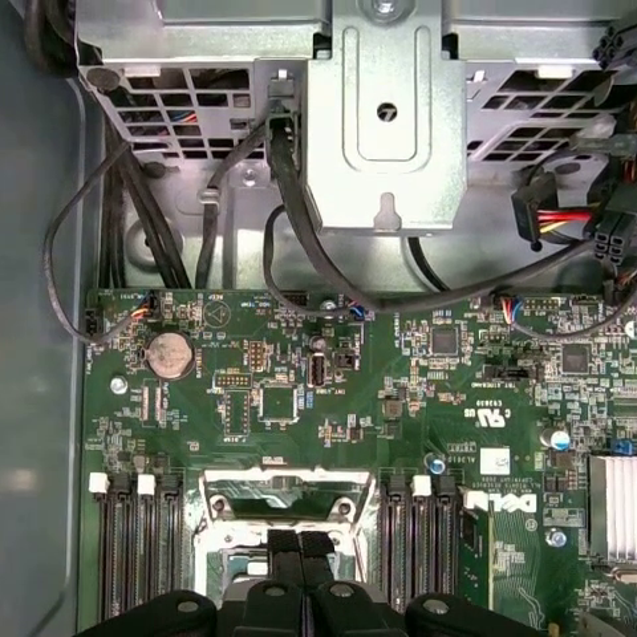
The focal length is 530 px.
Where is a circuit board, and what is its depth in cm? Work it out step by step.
Location: (451, 427)
Opposite edges: (82, 459), (588, 464)
Span in pixels = sqrt((588 - 82)^2 + (464 - 459)^2) = 506 px
Real span: about 22.6 cm
Distance = focal length * real span / span in pixels = 530 * 22.6 / 506 = 23.7 cm
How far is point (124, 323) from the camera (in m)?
0.222
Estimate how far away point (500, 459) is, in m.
0.231
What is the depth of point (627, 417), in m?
0.230
